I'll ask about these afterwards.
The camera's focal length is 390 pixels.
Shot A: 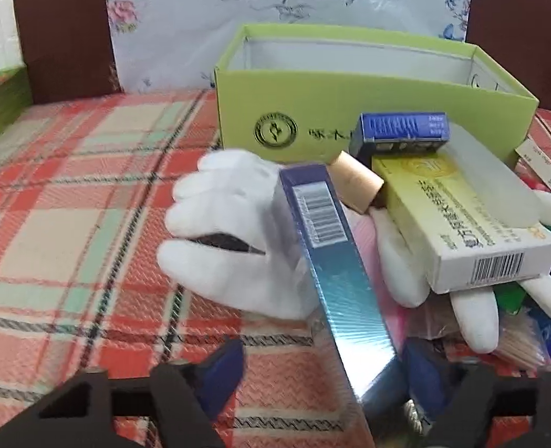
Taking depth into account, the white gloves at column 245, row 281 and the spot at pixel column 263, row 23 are 0.35 metres apart.
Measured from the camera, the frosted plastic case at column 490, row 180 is 0.19 metres away.
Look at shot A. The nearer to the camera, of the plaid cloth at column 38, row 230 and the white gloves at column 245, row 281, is the white gloves.
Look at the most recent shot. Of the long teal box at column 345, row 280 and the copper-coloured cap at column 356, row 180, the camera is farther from the copper-coloured cap.
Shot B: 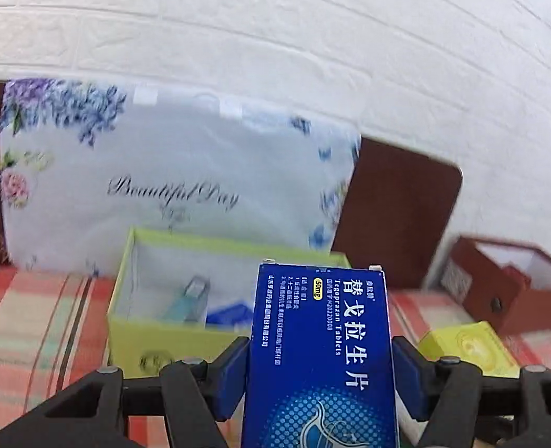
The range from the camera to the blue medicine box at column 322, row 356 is 0.13 metres.
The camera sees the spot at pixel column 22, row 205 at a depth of 0.44 metres.
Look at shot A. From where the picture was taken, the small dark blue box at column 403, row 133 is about 0.22 metres away.
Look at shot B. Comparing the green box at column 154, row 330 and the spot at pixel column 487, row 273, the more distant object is the spot at pixel column 487, row 273.
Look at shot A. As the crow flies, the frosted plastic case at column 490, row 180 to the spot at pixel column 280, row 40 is 0.32 metres.
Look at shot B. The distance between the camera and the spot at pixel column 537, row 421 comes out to 0.05 metres.
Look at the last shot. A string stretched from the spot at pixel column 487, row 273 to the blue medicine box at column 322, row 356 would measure 0.57 metres.
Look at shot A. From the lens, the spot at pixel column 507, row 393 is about 0.08 metres away.
